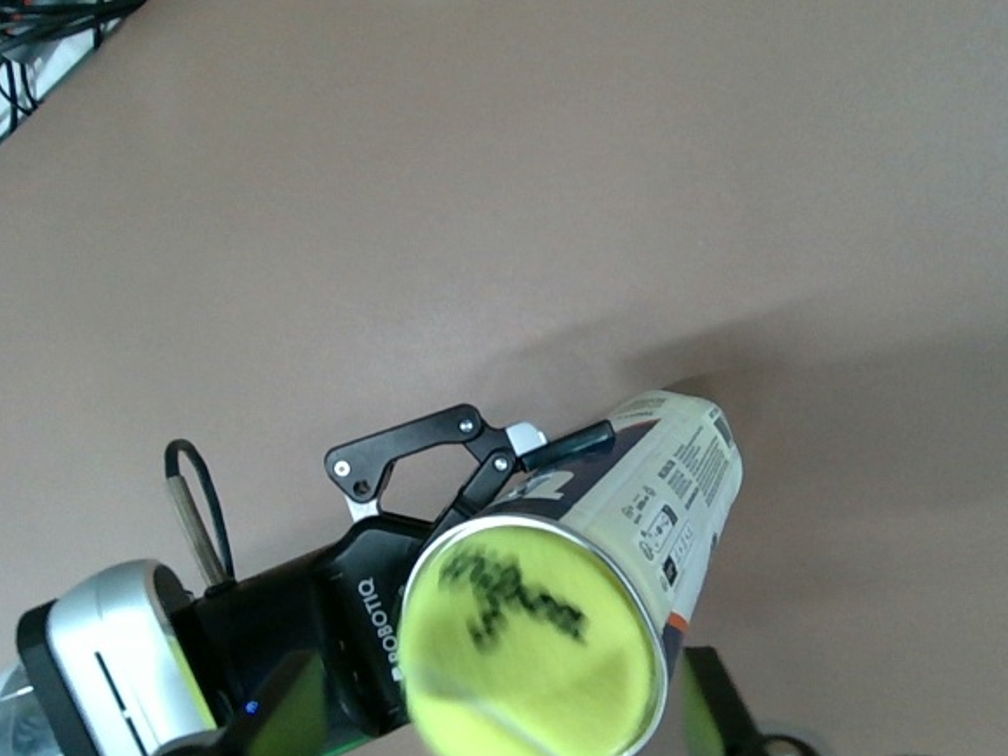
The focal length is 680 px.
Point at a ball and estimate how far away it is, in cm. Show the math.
Location: (530, 671)
Edge pixels: (402, 683), (650, 634)
Apparent size = √((650 − 402)² + (683 − 634)²) = 253 px
Physical size ≈ 5.8 cm
Depth = focal length × physical size / apparent size = 680 × 5.8 / 253 = 15.6 cm
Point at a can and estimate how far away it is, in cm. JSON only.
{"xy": [641, 500], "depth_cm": 17.2}
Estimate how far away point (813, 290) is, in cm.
32.0
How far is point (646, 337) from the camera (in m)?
0.360
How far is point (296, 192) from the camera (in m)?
0.432
